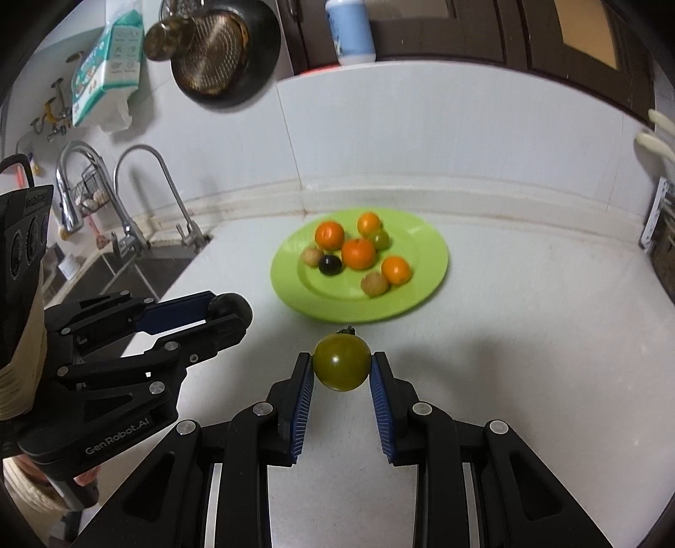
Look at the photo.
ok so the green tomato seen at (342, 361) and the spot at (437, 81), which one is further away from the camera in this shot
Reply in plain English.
That would be the spot at (437, 81).
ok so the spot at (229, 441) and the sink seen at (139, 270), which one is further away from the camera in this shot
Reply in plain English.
That would be the sink seen at (139, 270).
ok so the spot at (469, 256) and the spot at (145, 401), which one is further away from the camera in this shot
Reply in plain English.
That would be the spot at (469, 256).
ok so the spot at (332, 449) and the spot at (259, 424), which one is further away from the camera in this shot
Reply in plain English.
That would be the spot at (332, 449).
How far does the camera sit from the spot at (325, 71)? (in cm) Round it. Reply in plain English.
Somewhere near 28 centimeters.
